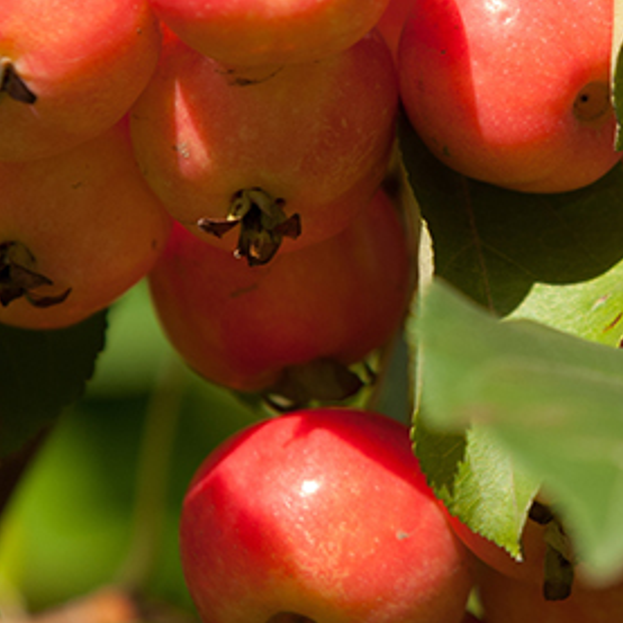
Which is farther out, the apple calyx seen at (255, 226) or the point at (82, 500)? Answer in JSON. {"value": "point at (82, 500)"}
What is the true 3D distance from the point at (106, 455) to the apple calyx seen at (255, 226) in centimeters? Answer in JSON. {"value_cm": 18.2}
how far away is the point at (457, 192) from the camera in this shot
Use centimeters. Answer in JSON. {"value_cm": 23.8}
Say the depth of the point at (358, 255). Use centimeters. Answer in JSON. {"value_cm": 24.7}
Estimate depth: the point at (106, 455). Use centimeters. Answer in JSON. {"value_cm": 38.8}
